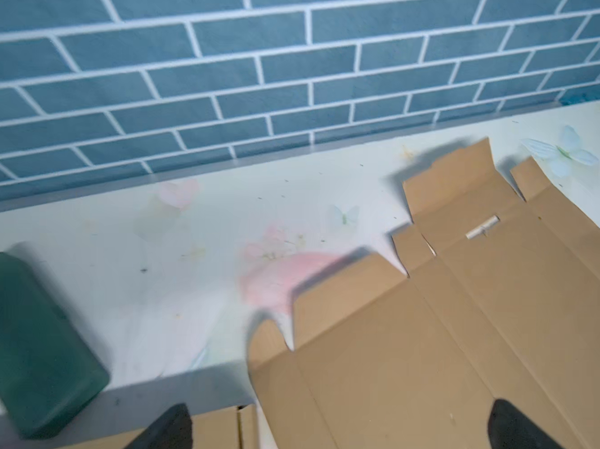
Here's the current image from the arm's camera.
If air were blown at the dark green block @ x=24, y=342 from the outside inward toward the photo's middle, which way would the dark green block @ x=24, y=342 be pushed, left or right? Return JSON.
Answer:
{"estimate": "right"}
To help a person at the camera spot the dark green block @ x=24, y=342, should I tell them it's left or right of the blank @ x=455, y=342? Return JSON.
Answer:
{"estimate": "left"}
